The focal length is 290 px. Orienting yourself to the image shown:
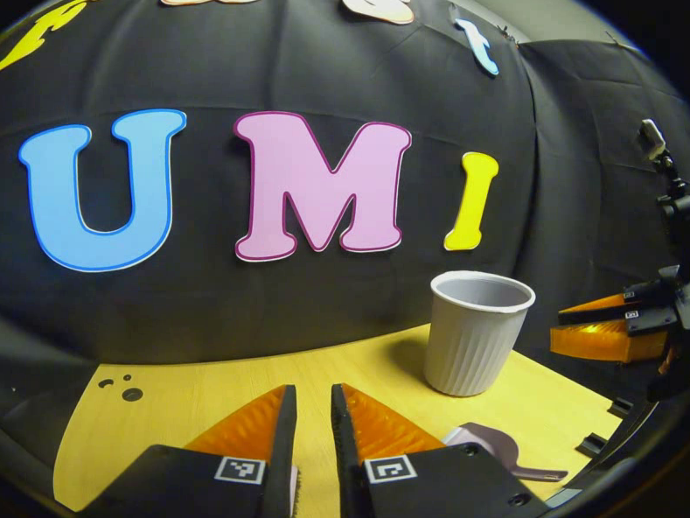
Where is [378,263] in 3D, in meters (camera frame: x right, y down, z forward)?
(0.062, 0.010, 0.518)

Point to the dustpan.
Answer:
(494, 450)

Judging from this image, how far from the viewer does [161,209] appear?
0.31 m

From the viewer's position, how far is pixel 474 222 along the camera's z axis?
1.974ft

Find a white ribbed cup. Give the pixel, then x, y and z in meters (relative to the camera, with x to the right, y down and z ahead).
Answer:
(477,334), at (0.212, 0.131, 0.390)

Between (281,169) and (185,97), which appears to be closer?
(185,97)

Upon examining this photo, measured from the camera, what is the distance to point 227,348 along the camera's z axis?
0.44 metres

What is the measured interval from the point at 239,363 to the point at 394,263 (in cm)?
38.7

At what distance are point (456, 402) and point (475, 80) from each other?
751 mm

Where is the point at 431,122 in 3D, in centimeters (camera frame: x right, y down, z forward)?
(16.7, -27.9, 43.8)

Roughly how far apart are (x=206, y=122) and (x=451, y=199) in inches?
18.46

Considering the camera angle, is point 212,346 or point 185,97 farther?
point 212,346

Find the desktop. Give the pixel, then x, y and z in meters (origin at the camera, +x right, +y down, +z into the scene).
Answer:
(236, 388), at (-0.192, 0.273, 0.438)

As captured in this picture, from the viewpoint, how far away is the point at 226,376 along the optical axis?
46.3 centimetres

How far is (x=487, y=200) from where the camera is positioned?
0.60m

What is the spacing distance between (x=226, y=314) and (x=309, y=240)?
19.2 centimetres

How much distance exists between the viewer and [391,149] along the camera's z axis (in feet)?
1.41

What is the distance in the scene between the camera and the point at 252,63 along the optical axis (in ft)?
0.88

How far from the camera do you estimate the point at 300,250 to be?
0.44 metres

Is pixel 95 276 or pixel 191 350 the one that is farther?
pixel 191 350
